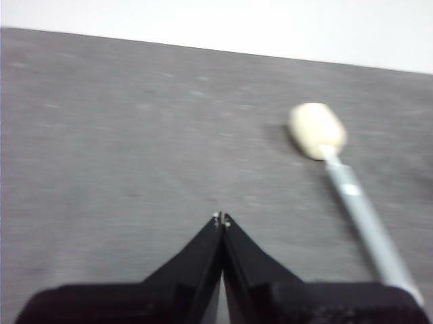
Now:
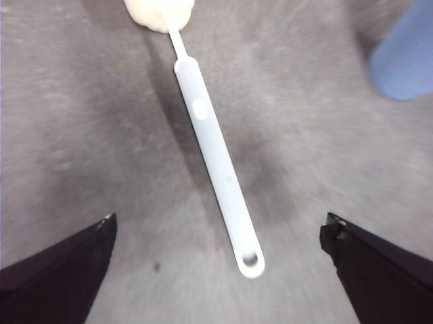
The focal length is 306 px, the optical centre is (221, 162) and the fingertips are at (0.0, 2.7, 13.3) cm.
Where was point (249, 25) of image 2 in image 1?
[371, 167]
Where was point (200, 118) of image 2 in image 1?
[351, 194]
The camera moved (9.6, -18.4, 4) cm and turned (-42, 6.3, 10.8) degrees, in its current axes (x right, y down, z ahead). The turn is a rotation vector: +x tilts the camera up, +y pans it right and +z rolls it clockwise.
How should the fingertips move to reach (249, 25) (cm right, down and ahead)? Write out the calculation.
Same point in image 1: (371, 167)
Lens distortion: small
With the camera's turn undone = (371, 167) rotated by (42, -6.3, -10.8) degrees = (347, -135)
Disparity in y = -135 - 25 = -160 px
Pixels from centre = -135 - 162 = -297 px
Depth = (focal length × move down - pixels from centre × move ahead) / disparity = (306 × (-18.4) - (-297) × 4) / (-160) = (-5630.4 - (-1188)) / (-160) = -4442.4 / (-160) = 27.8 cm
Right of the camera ≈ 2.5 cm
Down from the camera ≈ -12.3 cm
From the fingertips = (right, down, depth) - fingertips = (2.5, -12.3, 27.8) - (0.0, 2.7, 13.3) = (2.5, -15.0, 14.5) cm
Between the fingers? no
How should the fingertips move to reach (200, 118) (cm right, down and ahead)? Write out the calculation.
Same point in image 1: (351, 194)
Lens distortion: small
With the camera's turn undone = (351, 194) rotated by (42, -6.3, -10.8) degrees = (319, -86)
Disparity in y = -86 - 118 = -204 px
Pixels from centre = -86 - 162 = -248 px
Depth = (focal length × move down - pixels from centre × move ahead) / disparity = (306 × (-18.4) - (-248) × 4) / (-204) = (-5630.4 - (-992)) / (-204) = -4638.4 / (-204) = 22.7 cm
Right of the camera = (x - centre x) × depth / focal length = (200 - 221) × 22.7 / 306 = -1.6 cm
Down from the camera = (y - centre y) × depth / focal length = (118 - 162) × 22.7 / 306 = -3.3 cm
From the fingertips = (right, down, depth) - fingertips = (-1.6, -3.3, 22.7) - (0.0, 2.7, 13.3) = (-1.6, -6.0, 9.4) cm
Between the fingers? no
